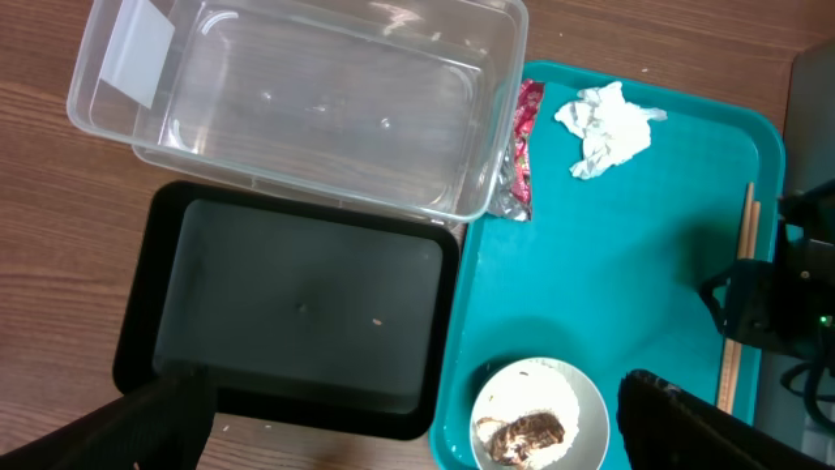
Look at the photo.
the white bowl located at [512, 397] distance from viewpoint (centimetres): 39.1
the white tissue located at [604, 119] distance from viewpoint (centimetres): 40.3
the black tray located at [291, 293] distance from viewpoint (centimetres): 39.7
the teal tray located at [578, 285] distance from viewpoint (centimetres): 41.7
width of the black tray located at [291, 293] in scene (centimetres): 27.7
